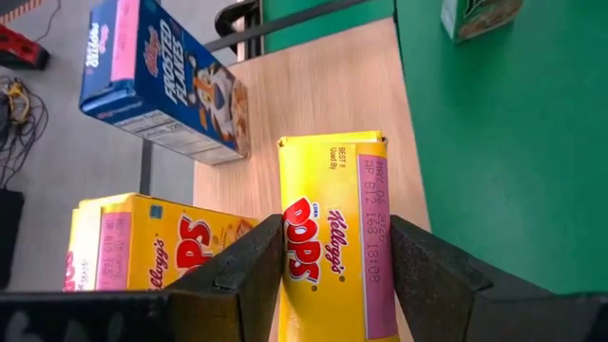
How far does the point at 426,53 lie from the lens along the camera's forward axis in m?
0.388

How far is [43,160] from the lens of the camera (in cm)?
201.7

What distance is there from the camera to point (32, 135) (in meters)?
2.123

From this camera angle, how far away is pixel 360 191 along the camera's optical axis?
0.315 feet

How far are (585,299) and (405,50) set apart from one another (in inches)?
16.27

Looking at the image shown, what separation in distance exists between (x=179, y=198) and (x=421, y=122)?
1.426 meters

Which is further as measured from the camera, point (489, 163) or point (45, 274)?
point (45, 274)

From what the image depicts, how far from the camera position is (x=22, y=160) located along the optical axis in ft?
6.886

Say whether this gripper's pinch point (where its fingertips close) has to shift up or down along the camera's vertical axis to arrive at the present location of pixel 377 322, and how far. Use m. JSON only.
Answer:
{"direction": "down", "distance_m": 0.023}

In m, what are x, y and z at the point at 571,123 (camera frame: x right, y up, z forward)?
(0.275, 0.052, 0.316)

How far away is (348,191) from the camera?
0.315ft

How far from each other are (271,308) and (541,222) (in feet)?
1.082

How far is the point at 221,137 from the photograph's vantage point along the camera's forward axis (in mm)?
232

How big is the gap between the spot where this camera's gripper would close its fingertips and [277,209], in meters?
0.144

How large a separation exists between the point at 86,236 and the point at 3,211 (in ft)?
8.153

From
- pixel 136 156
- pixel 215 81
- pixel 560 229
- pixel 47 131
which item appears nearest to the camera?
pixel 215 81

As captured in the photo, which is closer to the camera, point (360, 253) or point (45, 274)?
point (360, 253)

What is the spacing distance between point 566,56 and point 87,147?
226.3 cm

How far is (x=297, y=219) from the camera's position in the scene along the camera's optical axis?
0.097 meters

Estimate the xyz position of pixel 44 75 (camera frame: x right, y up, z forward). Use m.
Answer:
(-1.940, 0.729, 2.250)

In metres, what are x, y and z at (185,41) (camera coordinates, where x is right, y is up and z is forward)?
(-0.083, 0.091, 0.210)

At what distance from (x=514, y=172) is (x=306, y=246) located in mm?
320

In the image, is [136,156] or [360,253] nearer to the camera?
[360,253]

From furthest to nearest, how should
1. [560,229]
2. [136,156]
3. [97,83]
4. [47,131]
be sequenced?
[47,131]
[136,156]
[560,229]
[97,83]

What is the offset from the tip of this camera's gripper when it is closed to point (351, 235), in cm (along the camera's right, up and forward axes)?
(0.3, 0.1, -1.7)

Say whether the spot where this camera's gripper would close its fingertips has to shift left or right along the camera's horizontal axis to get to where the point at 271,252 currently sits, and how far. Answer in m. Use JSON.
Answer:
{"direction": "left", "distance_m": 0.020}

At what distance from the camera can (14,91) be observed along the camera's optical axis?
2329 millimetres
